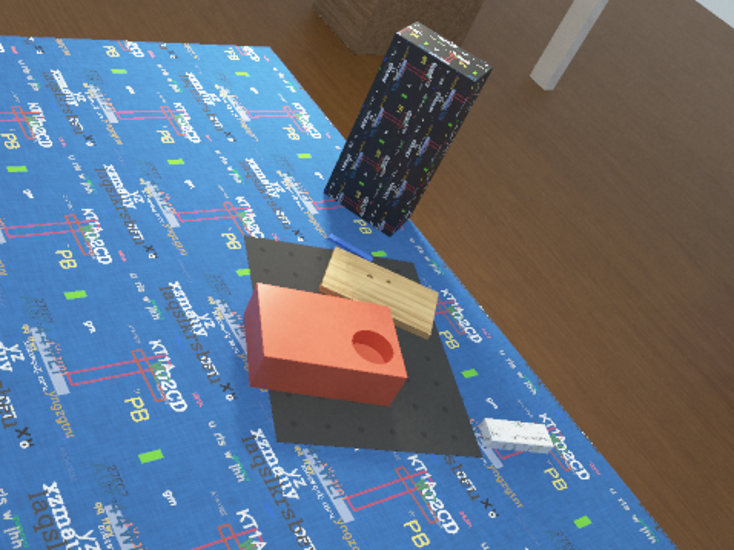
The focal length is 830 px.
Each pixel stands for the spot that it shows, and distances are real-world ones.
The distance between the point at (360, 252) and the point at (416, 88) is 20.7 cm.
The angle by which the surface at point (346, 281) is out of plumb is 90°.
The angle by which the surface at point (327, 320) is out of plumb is 90°.
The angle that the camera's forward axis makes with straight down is 53°.
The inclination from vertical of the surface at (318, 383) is 0°.
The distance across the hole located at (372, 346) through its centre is 4.6 cm.
